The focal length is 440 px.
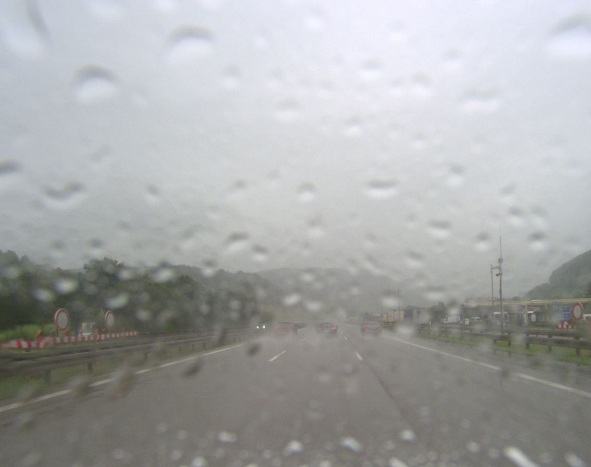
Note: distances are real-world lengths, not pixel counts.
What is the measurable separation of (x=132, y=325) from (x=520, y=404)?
54.7 feet

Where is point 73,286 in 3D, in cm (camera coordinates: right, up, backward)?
(-720, -181, -1476)

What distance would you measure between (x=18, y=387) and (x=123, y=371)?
3.72 m

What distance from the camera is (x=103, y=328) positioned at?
16921 mm

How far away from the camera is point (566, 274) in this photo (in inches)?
1872

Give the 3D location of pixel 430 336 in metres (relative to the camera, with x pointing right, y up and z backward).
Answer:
(11.14, -8.39, -34.43)

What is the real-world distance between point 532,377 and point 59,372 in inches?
539

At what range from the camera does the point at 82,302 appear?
15.1 m

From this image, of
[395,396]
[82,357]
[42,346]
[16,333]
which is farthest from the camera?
[82,357]

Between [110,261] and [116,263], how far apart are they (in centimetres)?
83

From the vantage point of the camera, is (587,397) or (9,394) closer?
(587,397)

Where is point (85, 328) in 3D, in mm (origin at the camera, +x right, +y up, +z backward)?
(-7615, -3515, -16232)

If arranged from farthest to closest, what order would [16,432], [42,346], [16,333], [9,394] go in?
[42,346], [16,333], [16,432], [9,394]

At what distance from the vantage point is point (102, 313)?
16889 mm

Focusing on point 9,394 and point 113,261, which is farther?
point 113,261

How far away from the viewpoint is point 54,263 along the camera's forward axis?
14881 mm

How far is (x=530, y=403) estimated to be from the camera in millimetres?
7057

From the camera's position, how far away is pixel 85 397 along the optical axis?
1415 cm

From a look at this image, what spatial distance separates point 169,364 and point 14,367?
199 inches

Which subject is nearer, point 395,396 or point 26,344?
point 395,396

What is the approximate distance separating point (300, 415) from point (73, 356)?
35.1ft

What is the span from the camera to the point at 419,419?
604cm

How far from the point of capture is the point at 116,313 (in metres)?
17.8
